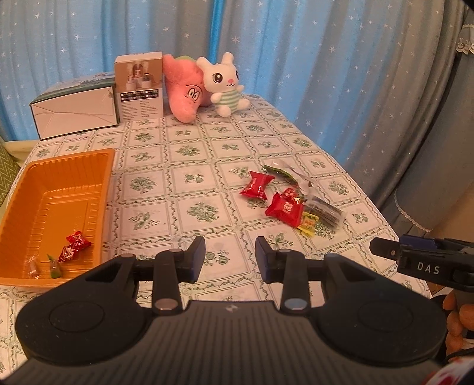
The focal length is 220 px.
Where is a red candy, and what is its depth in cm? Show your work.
Position in the image: (255, 189)
Edge pixels: (253, 197), (261, 173)
Size in pixels = sqrt((261 - 253)**2 + (197 - 173)**2) = 25 px
True size ~ 4.9 cm
Depth = focal length * true size / size in pixels = 220 * 4.9 / 25 = 43.1 cm
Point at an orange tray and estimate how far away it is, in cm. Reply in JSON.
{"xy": [59, 195], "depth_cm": 35.2}
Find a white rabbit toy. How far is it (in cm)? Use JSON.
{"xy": [221, 78], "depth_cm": 56.9}
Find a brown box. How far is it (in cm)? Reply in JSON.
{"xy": [139, 73], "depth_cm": 50.0}
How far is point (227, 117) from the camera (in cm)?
65.1
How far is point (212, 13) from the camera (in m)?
0.59
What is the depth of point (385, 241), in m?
0.19
